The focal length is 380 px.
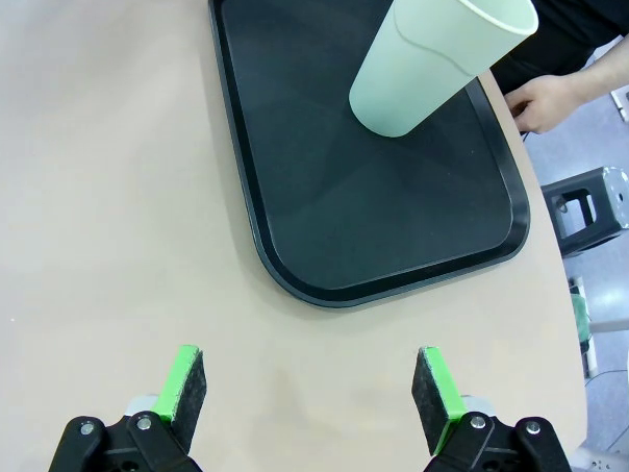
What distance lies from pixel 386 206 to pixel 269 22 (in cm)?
21.1

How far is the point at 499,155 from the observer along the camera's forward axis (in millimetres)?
350

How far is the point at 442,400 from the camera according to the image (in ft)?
0.318

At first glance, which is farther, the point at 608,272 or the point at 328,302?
the point at 608,272

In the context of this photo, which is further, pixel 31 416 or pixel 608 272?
pixel 608 272

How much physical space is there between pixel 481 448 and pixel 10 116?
0.389 m

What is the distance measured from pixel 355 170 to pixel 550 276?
235 millimetres

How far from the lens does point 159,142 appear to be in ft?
0.899

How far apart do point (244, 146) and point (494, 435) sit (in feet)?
0.830

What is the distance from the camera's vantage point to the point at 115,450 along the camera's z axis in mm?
79

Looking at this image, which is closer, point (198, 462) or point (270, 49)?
point (198, 462)

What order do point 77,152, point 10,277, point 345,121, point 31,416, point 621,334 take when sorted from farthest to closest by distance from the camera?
point 621,334, point 345,121, point 77,152, point 10,277, point 31,416

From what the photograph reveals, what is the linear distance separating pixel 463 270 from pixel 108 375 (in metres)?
0.286

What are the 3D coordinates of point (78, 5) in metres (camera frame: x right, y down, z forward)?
(-0.246, -0.246, 0.286)

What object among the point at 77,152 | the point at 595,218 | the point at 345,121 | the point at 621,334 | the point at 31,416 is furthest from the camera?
the point at 621,334

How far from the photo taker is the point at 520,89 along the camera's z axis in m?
0.458

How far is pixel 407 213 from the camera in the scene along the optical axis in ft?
1.003

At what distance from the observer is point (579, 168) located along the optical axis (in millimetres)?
1653

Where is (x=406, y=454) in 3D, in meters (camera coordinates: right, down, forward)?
(0.074, 0.174, 0.260)

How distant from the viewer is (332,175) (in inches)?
11.73

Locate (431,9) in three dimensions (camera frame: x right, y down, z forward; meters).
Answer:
(0.067, -0.129, 0.181)

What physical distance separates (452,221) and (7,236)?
372 millimetres

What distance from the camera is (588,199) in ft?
4.104
